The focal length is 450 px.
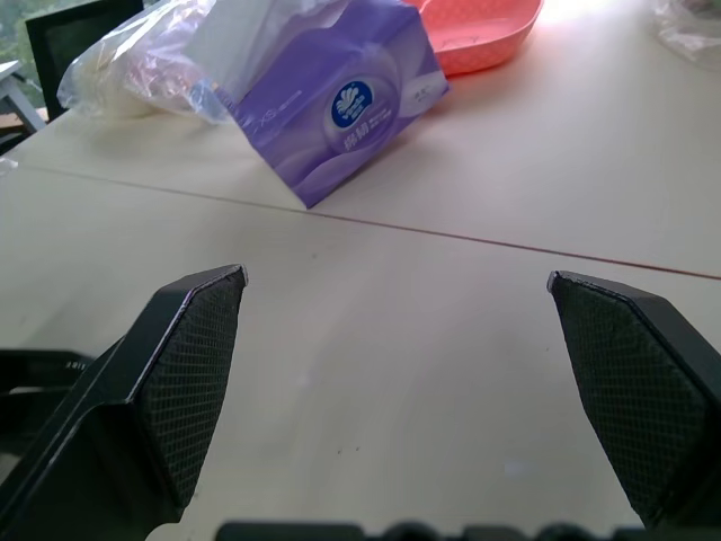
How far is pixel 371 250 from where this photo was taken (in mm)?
238

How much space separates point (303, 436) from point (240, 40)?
0.716 ft

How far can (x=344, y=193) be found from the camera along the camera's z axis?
0.922 feet

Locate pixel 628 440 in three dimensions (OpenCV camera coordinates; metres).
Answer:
(0.045, 0.028, 0.072)

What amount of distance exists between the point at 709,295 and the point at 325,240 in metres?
0.178

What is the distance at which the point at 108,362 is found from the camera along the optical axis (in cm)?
6.3

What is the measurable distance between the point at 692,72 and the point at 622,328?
0.860 feet

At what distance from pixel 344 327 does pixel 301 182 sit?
0.104m

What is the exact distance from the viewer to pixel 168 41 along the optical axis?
0.431 meters

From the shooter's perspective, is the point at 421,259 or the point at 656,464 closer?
the point at 656,464

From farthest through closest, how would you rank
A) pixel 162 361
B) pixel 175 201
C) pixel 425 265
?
1. pixel 175 201
2. pixel 425 265
3. pixel 162 361

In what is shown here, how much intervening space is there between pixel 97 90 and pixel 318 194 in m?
0.353

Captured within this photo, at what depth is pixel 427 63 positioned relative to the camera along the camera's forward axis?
25.4 cm

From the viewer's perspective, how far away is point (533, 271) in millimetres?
192

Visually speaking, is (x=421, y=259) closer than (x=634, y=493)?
No

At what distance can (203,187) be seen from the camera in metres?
0.348

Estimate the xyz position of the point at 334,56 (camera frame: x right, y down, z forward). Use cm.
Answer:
(-1.1, -11.7, 24.3)

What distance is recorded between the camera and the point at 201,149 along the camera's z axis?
39.6cm

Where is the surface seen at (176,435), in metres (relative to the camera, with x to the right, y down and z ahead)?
(-0.026, 0.024, 0.065)

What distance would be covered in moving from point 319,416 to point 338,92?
0.170m

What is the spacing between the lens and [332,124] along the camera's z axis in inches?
10.05

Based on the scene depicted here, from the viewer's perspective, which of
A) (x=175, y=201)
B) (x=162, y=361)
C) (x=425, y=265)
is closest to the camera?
(x=162, y=361)

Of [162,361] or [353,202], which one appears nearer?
[162,361]
